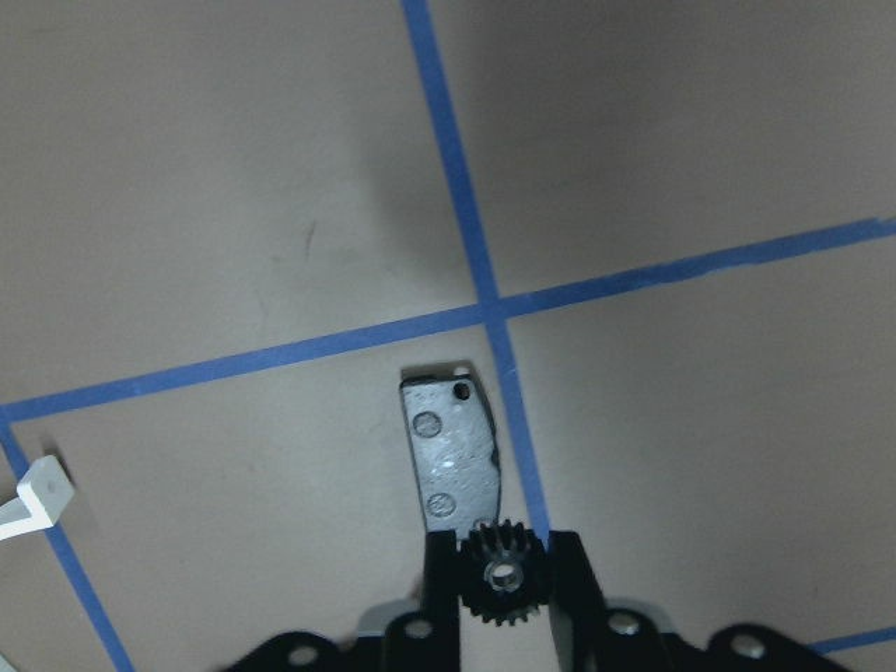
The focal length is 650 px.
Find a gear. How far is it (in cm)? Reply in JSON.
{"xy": [506, 570], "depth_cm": 15.4}
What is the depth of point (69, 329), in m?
0.285
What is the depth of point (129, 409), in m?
0.299
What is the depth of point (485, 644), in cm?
35.3
